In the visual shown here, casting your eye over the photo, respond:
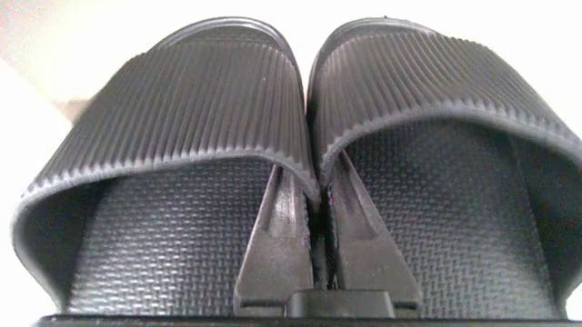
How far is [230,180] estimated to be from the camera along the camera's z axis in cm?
12.1

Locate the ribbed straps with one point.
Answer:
(182, 100)
